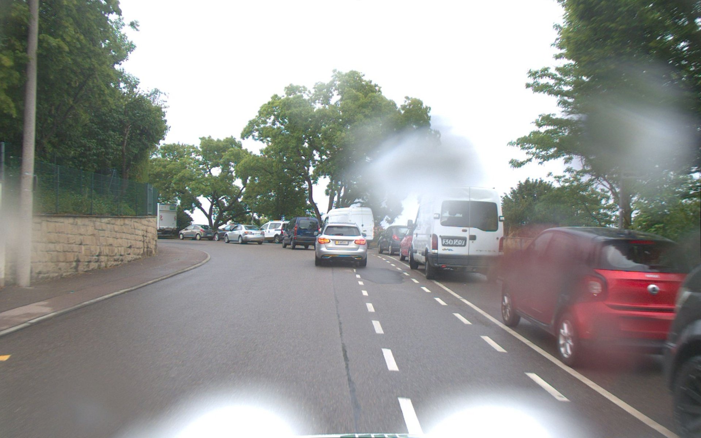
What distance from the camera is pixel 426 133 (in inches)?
1861

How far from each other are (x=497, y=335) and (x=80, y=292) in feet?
29.7

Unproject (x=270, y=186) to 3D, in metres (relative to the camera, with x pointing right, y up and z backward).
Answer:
(-8.06, 2.63, -55.65)

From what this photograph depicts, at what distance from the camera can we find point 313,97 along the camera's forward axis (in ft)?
161

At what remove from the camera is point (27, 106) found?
13.6 meters

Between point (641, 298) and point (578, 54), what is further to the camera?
point (578, 54)

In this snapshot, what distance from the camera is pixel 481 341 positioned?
7.74 meters

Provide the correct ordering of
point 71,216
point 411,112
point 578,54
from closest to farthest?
1. point 578,54
2. point 71,216
3. point 411,112

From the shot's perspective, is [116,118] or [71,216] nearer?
[71,216]

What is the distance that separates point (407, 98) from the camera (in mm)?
49062

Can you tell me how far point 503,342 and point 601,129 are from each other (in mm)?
3437

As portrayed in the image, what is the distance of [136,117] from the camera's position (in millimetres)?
21864

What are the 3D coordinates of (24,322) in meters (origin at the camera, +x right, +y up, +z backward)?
(-5.15, -1.58, -9.15)

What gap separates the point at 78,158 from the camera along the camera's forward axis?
806 inches

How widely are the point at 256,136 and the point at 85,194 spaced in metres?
33.1

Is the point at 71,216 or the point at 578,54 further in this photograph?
the point at 71,216

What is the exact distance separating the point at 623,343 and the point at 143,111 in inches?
780

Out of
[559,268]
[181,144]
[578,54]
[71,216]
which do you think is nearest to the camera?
[559,268]

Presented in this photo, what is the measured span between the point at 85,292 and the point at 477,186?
9.91 m

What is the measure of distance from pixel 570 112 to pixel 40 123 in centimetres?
1551

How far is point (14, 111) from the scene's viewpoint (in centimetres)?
1289

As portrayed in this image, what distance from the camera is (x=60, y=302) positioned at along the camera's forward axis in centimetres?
1121

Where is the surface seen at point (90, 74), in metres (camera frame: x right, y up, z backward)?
(-7.31, 3.70, -16.20)
